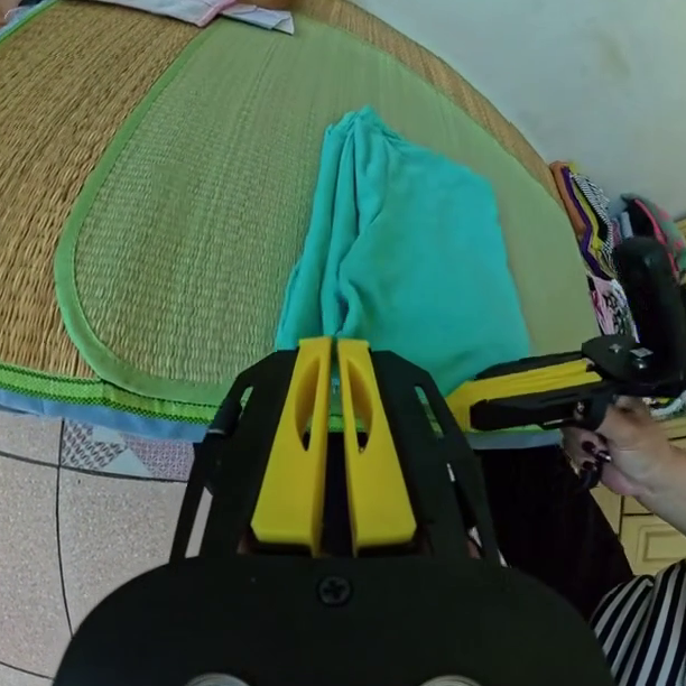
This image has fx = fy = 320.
Input: Check if the point at x=119, y=502 is closer to camera than the point at x=202, y=410.
Output: no
Input: What is the Euclidean distance between the point at x=182, y=174 and the point at x=202, y=410 (cm)?
Output: 31 cm
Input: How far into the scene is the point at x=476, y=336, counting from the camera (cm)?
Output: 44 cm
Input: I wonder if the point at x=182, y=174 is further away from the camera than the point at x=138, y=413.
Output: yes
Input: Give me the range from the camera to the point at x=136, y=243. In cm, please.
Output: 30 cm
